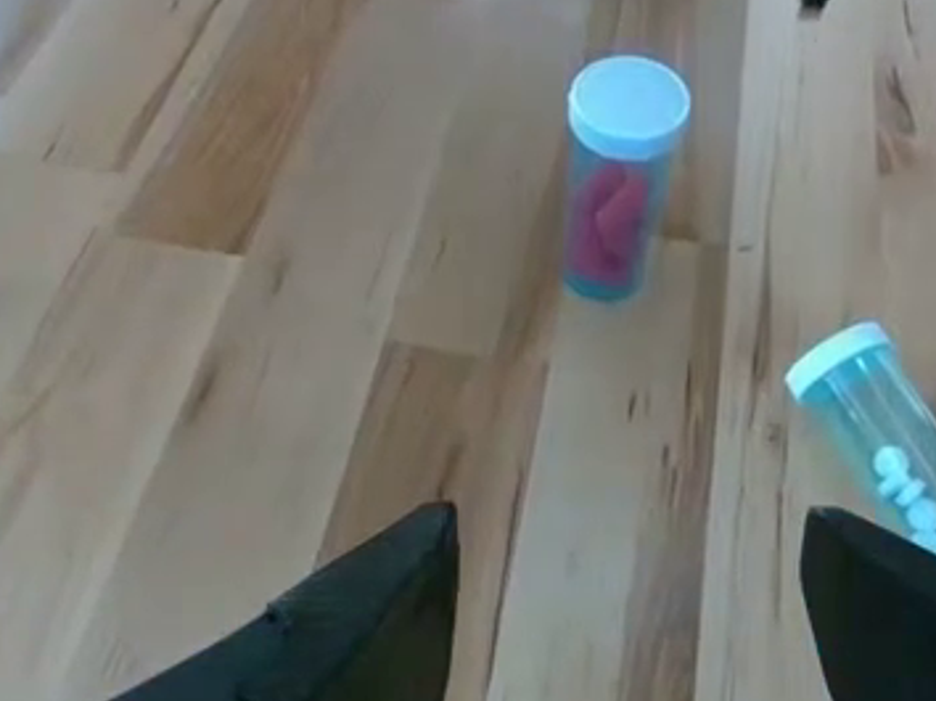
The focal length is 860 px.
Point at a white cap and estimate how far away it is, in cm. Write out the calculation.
Location: (860, 339)
Edges: (789, 383), (879, 328)
Size in the image = sqrt((879 - 789)**2 + (383 - 328)**2) = 105 px
True size ~ 2.4 cm
Distance from the camera = focal length * true size / size in the image = 860 * 2.4 / 105 = 19.7 cm
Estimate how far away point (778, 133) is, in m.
0.268
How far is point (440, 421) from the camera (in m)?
0.213
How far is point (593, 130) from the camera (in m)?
0.184
